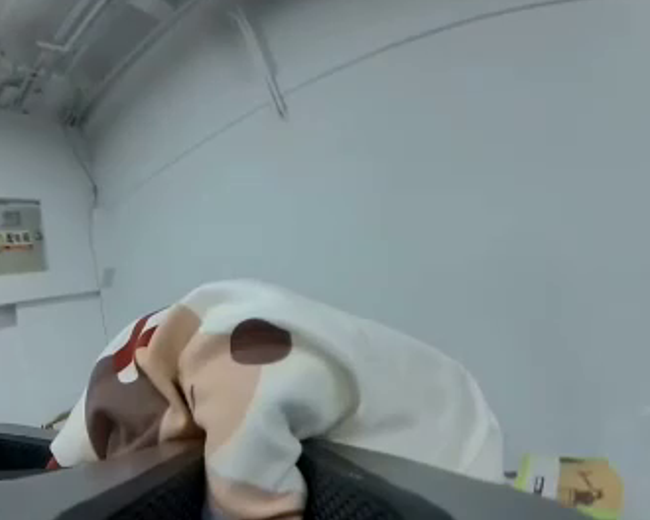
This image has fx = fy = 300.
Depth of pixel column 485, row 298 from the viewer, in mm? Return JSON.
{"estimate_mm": 1158}

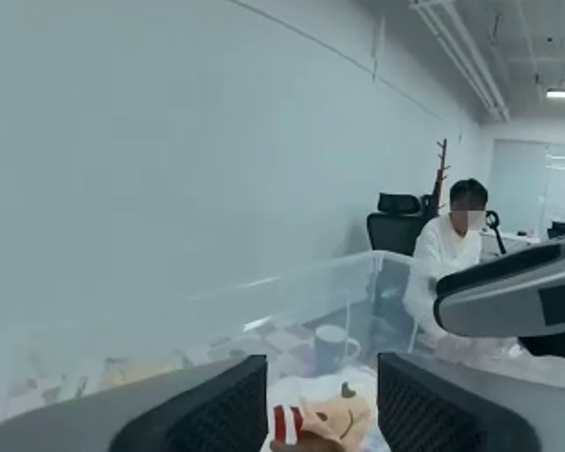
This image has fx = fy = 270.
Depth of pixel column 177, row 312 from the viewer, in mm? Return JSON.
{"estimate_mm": 294}

